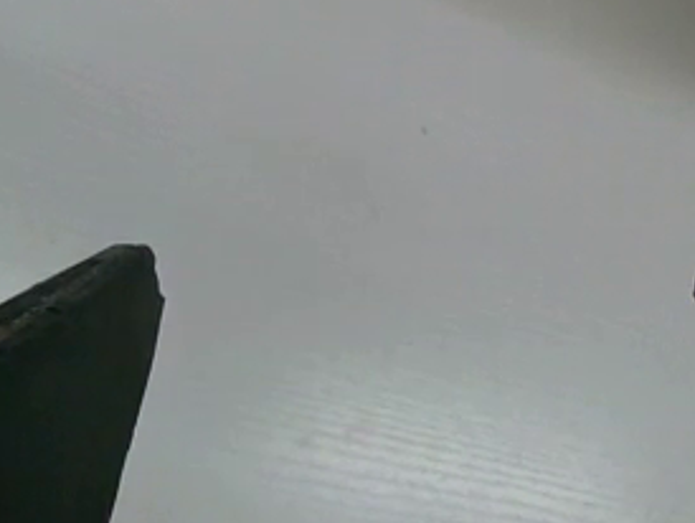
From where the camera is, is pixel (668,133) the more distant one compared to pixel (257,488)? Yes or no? yes
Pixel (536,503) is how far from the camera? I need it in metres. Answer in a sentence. The camera sees pixel (536,503) at a depth of 0.385 m.
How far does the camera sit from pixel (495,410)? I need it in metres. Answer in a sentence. The depth of pixel (495,410) is 0.387 m.
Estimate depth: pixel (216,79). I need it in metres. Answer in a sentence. From the viewpoint of this photo, pixel (216,79) is 0.375 m away.
